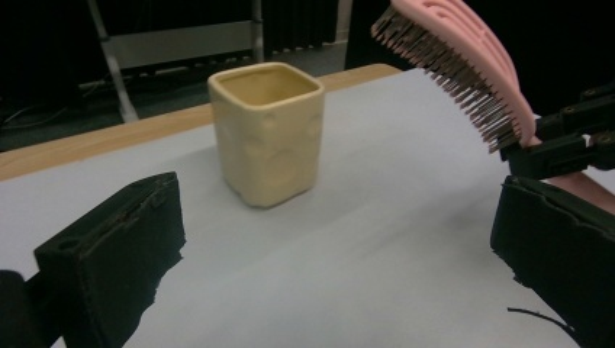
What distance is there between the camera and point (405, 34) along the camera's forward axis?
0.17 meters

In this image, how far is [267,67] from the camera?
12.01 inches

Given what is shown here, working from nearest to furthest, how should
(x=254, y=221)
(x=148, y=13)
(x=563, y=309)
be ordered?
(x=563, y=309), (x=254, y=221), (x=148, y=13)

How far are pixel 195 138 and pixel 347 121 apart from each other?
209mm

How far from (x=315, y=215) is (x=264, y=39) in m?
2.19

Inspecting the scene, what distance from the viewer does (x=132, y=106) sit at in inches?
62.54

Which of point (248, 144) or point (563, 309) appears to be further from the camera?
point (248, 144)

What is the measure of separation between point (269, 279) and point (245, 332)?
0.04 metres

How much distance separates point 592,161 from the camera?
0.18 meters

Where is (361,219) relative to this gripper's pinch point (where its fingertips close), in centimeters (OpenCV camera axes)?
(4.3, 3.6, 19.2)

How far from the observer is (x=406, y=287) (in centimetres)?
24.9

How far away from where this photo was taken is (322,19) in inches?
94.08

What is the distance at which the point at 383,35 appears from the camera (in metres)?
0.18

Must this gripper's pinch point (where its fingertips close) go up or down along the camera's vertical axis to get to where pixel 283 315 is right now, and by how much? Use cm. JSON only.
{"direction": "down", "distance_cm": 9.4}

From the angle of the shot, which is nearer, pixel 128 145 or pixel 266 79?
pixel 266 79

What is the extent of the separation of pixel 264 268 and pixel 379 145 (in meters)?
0.23

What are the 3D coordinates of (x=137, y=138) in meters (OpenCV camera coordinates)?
(-0.230, -0.049, 0.423)

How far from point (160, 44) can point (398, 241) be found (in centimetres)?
162.7

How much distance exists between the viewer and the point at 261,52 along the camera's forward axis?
1.76 m

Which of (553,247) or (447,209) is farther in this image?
(447,209)

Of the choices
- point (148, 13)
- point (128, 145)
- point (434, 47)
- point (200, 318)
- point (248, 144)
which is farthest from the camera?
point (148, 13)

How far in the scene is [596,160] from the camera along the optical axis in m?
0.18

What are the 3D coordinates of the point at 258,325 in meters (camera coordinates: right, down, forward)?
(-0.034, 0.106, 0.220)

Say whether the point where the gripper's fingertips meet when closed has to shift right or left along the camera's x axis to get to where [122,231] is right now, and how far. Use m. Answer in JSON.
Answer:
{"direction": "left", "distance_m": 0.048}

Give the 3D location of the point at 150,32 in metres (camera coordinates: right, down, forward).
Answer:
(-0.739, -0.666, 1.467)

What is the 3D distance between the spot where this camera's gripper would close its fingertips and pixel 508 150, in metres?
0.15
